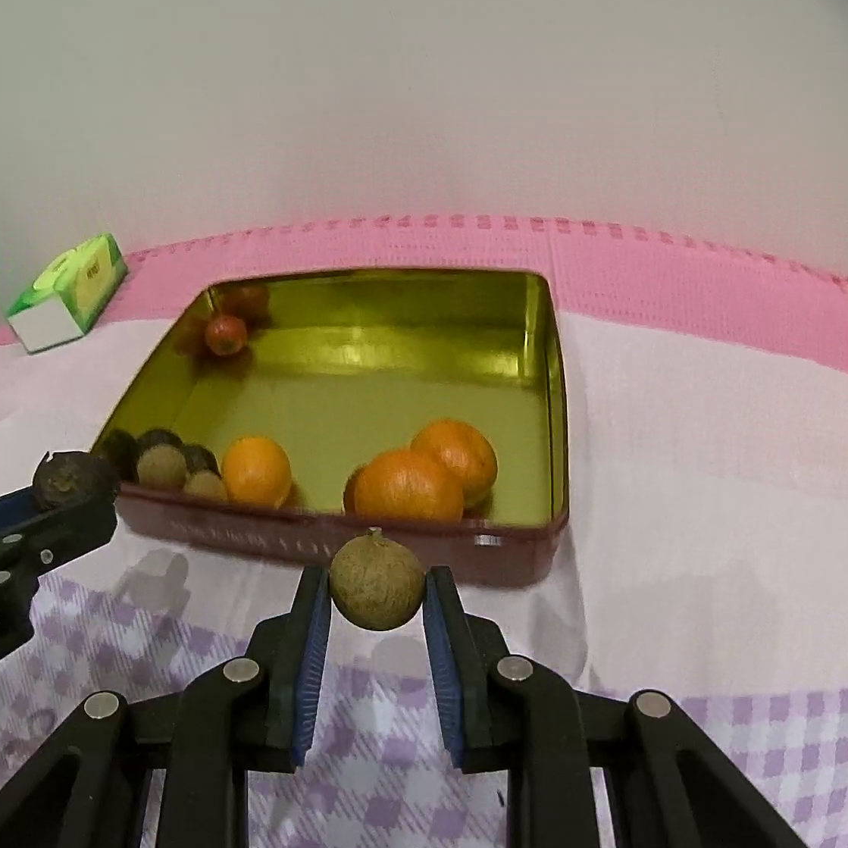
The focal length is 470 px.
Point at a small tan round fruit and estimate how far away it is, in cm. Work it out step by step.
Position in the image: (376, 581)
Edge pixels: (334, 555), (417, 610)
Apparent span = sqrt((417 - 334)**2 + (610 - 555)**2) = 100 px
Real span ~ 2.5 cm
Distance from the camera = focal length * real span / apparent span = 470 * 2.5 / 100 = 11.8 cm
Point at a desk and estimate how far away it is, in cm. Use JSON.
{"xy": [757, 553], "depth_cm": 17.2}
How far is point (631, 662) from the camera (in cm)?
15.8
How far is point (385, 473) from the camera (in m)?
0.174
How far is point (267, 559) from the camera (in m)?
0.221
